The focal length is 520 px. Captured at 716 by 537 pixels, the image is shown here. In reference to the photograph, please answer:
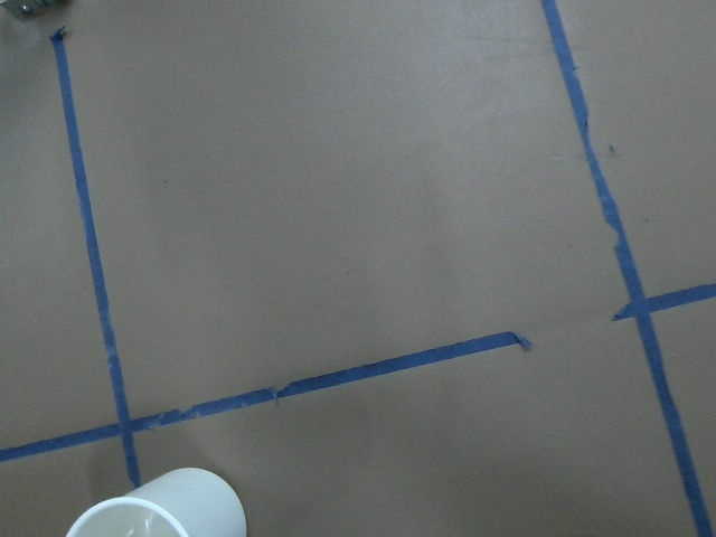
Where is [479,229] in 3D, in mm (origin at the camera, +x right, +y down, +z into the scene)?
(88, -27, 378)

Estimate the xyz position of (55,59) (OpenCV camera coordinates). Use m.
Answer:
(-0.267, -0.182, 0.452)

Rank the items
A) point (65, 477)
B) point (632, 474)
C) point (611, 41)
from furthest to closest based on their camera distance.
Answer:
point (65, 477), point (611, 41), point (632, 474)

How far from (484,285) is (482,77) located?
0.514ft

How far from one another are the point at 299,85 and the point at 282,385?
0.23 m

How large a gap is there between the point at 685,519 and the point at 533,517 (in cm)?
9.7

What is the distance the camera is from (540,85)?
1.250 feet

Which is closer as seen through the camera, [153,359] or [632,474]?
[632,474]

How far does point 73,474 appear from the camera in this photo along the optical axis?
0.41m

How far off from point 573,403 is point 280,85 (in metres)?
0.32

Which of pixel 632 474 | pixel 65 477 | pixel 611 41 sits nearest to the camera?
pixel 632 474

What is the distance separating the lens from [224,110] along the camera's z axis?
421mm

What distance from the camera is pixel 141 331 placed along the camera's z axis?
1.358ft

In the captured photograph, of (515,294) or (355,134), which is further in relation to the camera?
(355,134)

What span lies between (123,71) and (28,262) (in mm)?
181

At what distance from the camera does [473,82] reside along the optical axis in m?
0.39

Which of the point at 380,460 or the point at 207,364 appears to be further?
the point at 207,364

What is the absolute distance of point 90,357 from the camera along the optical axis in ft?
1.38

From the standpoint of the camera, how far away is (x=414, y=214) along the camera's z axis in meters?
0.39

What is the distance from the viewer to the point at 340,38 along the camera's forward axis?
1.345ft

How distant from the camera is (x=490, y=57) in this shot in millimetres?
389

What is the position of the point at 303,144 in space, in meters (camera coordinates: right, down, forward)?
(-0.044, -0.096, 0.407)

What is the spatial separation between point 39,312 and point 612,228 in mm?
454
